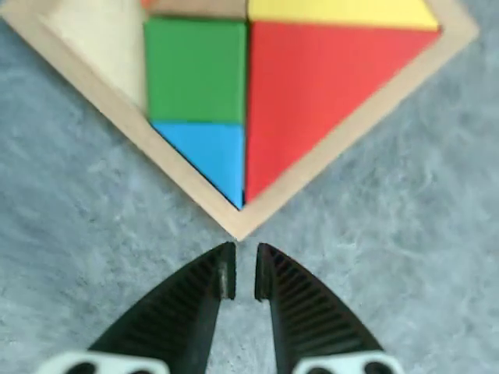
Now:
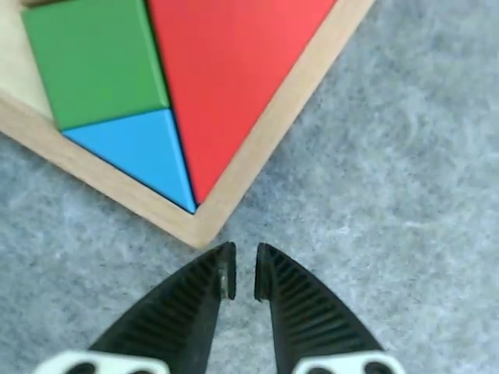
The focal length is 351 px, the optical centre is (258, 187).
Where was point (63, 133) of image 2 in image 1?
[150, 122]
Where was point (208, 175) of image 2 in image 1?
[259, 182]
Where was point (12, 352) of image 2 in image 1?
[53, 286]
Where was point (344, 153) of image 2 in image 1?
[368, 186]
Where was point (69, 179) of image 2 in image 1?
[142, 159]
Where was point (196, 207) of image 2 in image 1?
[242, 204]
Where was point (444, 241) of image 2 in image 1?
[427, 271]
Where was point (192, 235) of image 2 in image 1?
[232, 225]
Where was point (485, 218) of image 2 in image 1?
[463, 261]
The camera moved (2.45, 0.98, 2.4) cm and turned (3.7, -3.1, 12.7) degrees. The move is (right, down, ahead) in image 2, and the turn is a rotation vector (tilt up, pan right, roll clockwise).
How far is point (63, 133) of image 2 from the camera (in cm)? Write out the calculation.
Match in image 1: (150, 122)
Lens distortion: small
Corrected for the turn = (150, 122) rotated by (-3.7, 3.1, -12.7) degrees = (162, 168)
Shift in x = 162 - 63 = 99 px
Pixels from centre = 162 - 258 = -96 px
Depth = (focal length * move right - pixels from centre * move ahead) / shift = (351 * 2.45 - (-96) * 2.4) / 99 = (859.95 - (-230.4)) / 99 = 1090.35 / 99 = 11.0 cm
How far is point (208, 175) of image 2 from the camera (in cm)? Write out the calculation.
Match in image 1: (259, 182)
Lens distortion: small
Corrected for the turn = (259, 182) rotated by (-3.7, 3.1, -12.7) degrees = (279, 202)
Shift in x = 279 - 208 = 71 px
Pixels from centre = 279 - 258 = 21 px
Depth = (focal length * move right - pixels from centre * move ahead) / shift = (351 * 2.45 - 21 * 2.4) / 71 = (859.95 - 50.4) / 71 = 809.55 / 71 = 11.4 cm
